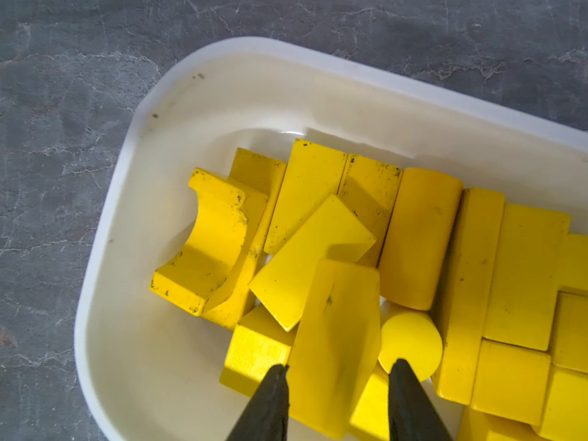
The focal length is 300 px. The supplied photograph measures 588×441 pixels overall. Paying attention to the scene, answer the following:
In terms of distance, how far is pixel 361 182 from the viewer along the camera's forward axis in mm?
151

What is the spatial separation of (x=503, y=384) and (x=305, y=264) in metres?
0.102

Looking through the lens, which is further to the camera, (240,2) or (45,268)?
(45,268)

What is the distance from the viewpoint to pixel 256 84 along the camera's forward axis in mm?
139

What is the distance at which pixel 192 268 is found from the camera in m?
0.156

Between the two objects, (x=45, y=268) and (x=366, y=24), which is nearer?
(x=366, y=24)

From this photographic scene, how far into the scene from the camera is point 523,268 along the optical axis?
0.121 m

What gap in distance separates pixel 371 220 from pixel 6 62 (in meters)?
0.272

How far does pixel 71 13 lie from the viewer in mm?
223

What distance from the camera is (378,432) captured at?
0.441ft

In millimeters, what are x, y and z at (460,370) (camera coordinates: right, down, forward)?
(76, 63, 127)

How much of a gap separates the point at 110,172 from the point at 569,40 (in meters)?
0.283

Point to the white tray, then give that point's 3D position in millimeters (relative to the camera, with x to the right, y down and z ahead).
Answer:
(238, 89), at (-24, -57, 143)

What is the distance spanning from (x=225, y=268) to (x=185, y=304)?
2.3 centimetres

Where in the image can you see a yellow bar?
[335, 329]

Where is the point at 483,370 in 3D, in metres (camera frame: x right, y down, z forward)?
(0.085, 0.063, 0.124)

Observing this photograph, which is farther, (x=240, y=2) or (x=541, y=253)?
(x=240, y=2)

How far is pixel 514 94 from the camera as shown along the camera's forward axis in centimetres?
14.9

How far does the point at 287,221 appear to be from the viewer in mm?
157
